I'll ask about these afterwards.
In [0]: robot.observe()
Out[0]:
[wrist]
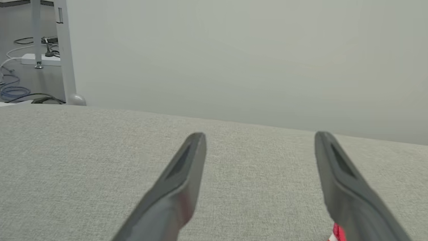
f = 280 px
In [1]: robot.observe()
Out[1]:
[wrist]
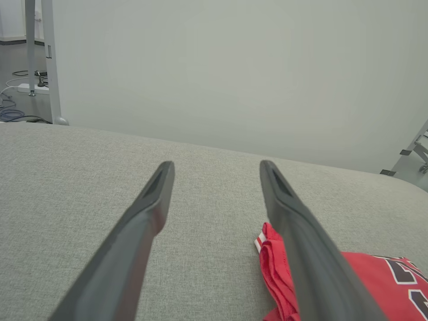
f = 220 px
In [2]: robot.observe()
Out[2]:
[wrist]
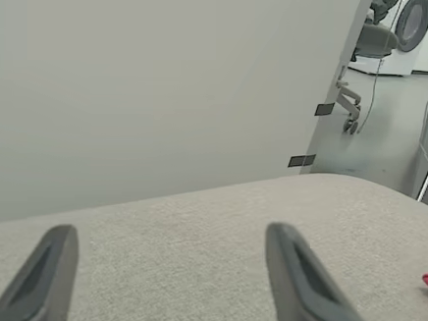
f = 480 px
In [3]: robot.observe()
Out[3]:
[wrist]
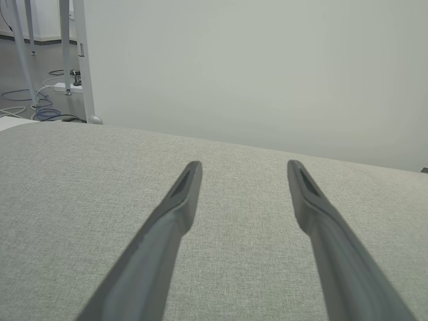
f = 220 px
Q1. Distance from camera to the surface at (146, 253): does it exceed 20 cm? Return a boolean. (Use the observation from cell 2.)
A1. True

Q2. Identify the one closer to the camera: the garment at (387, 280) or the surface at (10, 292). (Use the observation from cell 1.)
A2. surface at (10, 292)

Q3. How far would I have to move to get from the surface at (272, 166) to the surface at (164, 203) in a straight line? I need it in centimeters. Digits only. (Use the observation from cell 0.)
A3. 30.6

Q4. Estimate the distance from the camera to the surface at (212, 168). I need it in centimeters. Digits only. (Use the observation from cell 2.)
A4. 74.3

